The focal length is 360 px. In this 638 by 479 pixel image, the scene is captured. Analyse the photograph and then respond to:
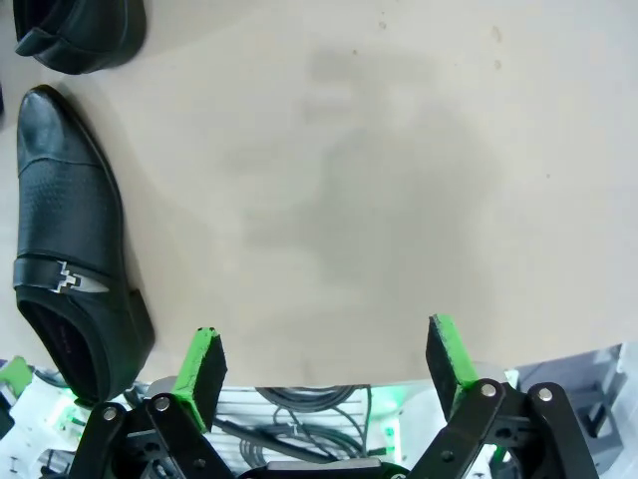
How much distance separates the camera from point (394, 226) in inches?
9.98

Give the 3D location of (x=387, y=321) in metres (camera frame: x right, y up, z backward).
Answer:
(0.056, -0.059, -0.287)

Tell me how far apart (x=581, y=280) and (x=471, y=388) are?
248 millimetres

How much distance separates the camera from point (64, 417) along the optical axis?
57.5cm

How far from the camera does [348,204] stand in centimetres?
25.1

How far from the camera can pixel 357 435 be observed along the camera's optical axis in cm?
55.8

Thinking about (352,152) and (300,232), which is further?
(300,232)

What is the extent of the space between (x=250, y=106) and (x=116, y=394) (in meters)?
0.259

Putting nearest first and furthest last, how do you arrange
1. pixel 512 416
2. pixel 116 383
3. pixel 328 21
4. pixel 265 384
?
pixel 512 416, pixel 328 21, pixel 116 383, pixel 265 384

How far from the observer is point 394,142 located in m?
0.230

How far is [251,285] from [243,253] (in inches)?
1.11

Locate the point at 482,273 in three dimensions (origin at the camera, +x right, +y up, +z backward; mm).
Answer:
(128, -19, -261)

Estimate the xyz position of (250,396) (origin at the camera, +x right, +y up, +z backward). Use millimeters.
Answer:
(-108, -235, -540)

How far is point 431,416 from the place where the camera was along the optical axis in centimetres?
45.8

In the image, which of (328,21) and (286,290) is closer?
(328,21)

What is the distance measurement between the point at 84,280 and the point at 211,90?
6.68 inches

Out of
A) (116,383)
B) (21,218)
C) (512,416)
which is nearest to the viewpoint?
(512,416)

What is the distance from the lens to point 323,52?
21.0cm

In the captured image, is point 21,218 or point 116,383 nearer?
point 21,218

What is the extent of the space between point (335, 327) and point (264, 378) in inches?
3.69

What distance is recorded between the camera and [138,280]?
0.297 metres

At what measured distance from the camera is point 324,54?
211mm

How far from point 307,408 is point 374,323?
0.989 ft
